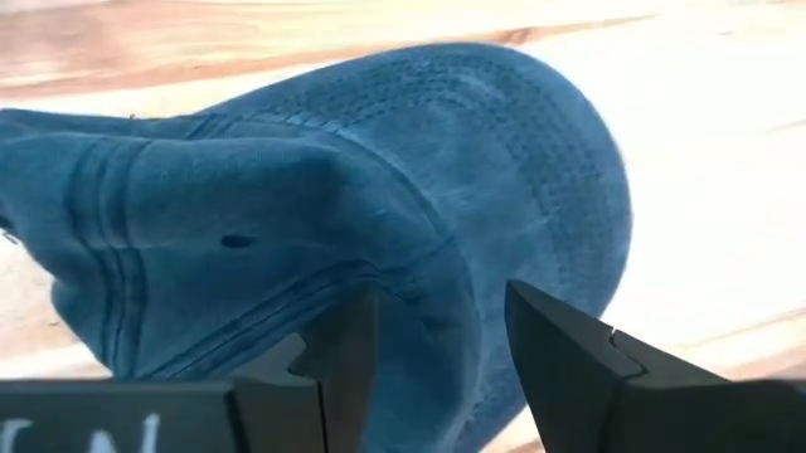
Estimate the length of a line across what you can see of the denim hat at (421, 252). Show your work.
Real size ≈ 20.6 cm
Endpoints: (56, 309), (630, 220)
Size in the image = √((630 - 56)² + (309 - 220)²) = 581 px
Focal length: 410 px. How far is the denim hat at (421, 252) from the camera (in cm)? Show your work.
Distance = focal length · real size / size in the image = 410 · 20.6 / 581 = 14.5 cm
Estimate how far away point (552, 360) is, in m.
0.079
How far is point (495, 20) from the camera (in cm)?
18.9
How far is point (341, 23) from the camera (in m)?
0.175
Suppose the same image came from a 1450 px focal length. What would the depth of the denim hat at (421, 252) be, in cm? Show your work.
Distance = focal length · real size / size in the image = 1450 · 20.6 / 581 = 51.4 cm
